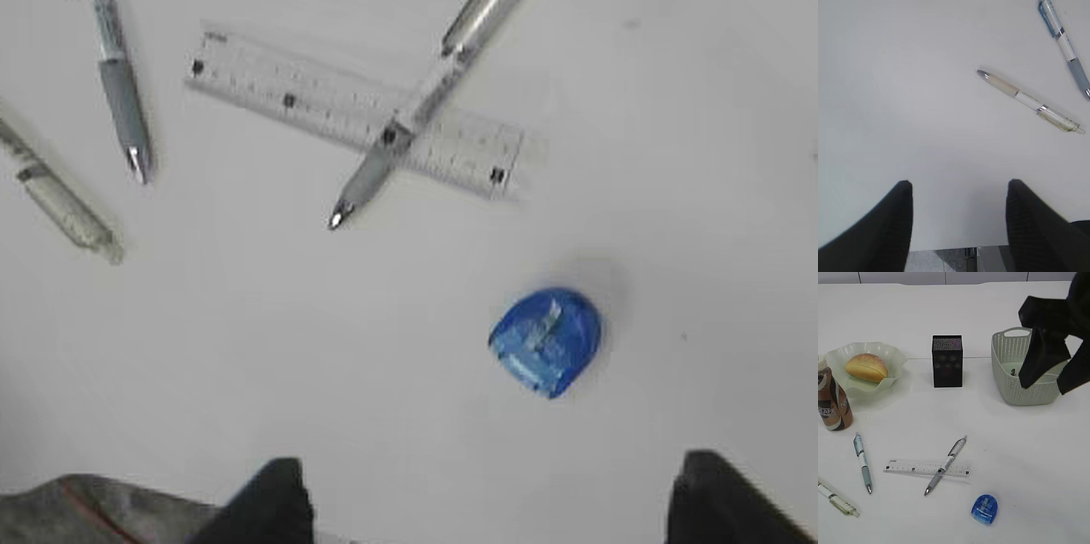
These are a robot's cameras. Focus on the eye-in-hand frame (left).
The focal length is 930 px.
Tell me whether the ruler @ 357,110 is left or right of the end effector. Left.
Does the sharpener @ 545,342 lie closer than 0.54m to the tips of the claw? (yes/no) Yes.
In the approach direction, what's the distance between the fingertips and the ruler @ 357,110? About 0.283m.
